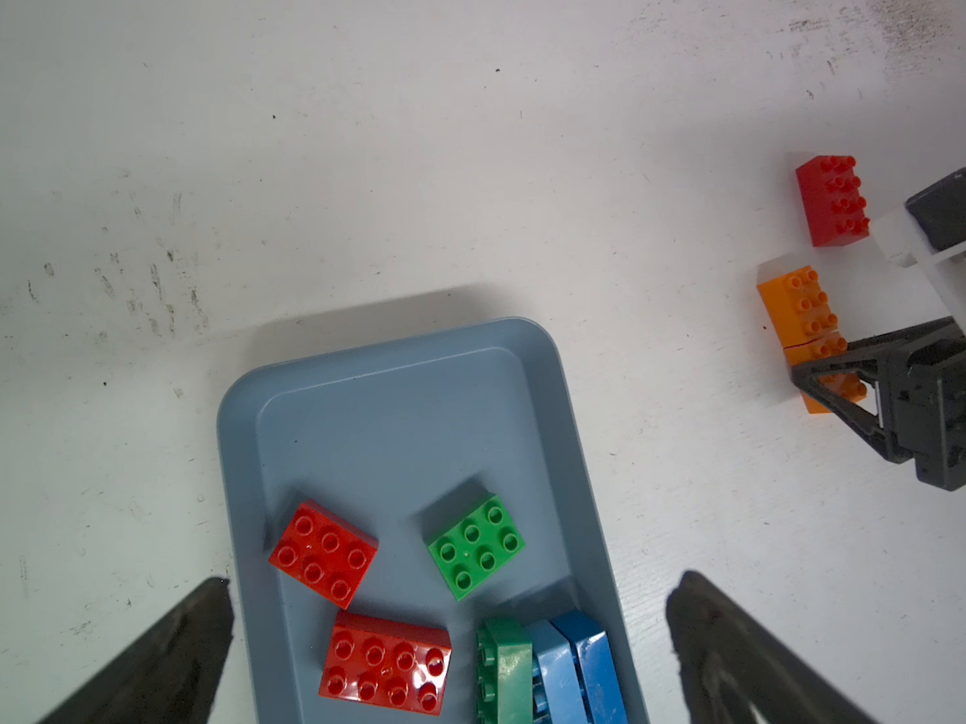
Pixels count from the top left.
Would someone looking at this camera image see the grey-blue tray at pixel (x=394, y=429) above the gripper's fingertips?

yes

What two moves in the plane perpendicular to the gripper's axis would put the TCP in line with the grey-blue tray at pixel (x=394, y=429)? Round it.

left by 4 centimeters, down by 8 centimeters

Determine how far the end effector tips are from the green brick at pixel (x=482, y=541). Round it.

16 centimeters

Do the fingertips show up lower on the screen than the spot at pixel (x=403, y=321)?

yes

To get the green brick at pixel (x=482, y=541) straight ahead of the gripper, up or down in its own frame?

down

